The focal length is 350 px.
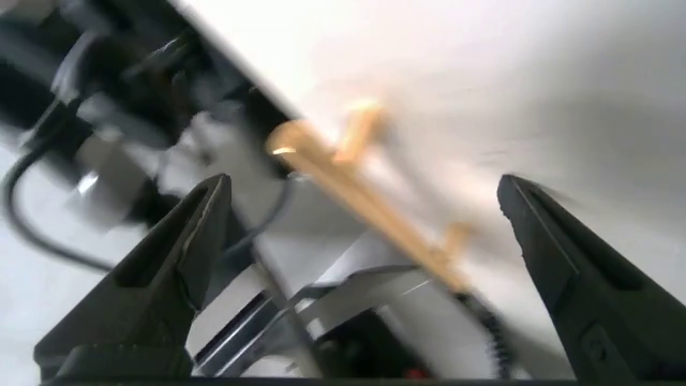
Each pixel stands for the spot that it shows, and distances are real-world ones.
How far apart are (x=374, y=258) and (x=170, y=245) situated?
34.61 inches

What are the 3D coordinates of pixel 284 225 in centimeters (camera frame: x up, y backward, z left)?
(-7.9, -84.9, 13.6)

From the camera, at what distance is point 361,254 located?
0.971 meters

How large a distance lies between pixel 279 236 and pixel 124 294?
2.617 feet

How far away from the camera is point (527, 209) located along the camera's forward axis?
103 millimetres

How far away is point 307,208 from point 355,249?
0.735 feet

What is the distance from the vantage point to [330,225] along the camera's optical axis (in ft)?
2.984

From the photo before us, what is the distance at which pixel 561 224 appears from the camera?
93 mm

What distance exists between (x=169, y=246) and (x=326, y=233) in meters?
0.837

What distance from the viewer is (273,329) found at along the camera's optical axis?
428 millimetres

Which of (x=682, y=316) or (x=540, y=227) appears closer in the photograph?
(x=682, y=316)

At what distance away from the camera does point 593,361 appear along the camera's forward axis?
7.6 cm

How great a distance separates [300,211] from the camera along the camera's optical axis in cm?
84.4

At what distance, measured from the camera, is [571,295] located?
3.24 inches

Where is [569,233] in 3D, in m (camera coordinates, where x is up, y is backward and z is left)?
(-0.010, -0.090, -0.059)

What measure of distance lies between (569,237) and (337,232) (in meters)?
0.850

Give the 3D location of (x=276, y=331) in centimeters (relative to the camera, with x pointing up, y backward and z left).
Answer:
(-17.0, -42.8, 7.9)

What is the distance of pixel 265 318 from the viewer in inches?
16.95

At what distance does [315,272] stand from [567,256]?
0.929m
